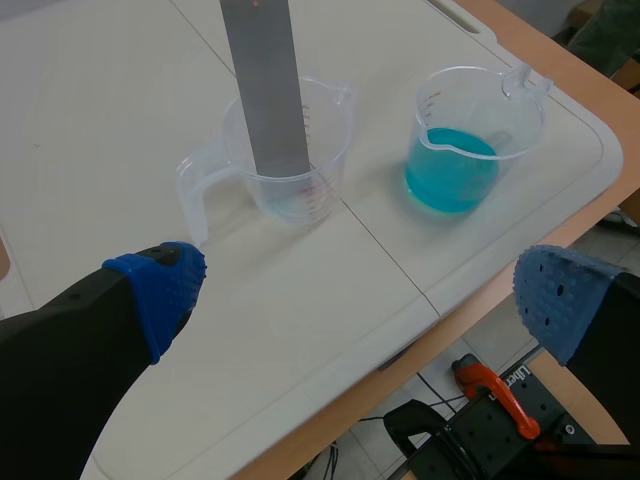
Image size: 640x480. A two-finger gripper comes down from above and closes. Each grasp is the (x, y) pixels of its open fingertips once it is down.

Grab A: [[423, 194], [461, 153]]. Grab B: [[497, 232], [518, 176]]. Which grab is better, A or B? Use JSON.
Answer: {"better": "A", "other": "slips"}

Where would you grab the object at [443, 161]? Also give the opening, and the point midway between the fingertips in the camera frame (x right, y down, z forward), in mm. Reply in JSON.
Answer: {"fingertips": [[399, 156], [518, 177]], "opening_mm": 90, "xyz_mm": [102, -61, 295]}

